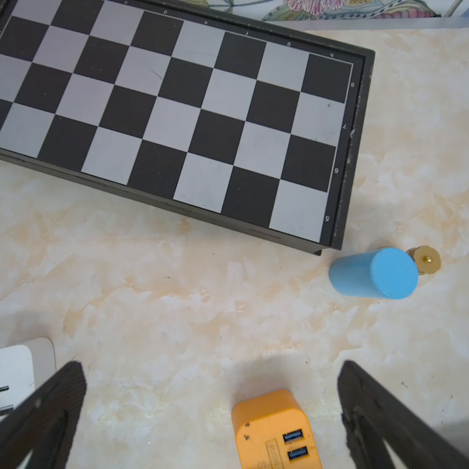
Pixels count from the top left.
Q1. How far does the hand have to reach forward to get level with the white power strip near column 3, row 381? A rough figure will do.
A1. 0.05 meters

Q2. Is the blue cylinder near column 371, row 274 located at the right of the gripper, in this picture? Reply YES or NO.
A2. YES

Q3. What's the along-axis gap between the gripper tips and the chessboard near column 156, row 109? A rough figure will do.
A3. 0.16 meters

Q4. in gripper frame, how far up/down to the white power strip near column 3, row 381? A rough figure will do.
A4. 0.08 meters down

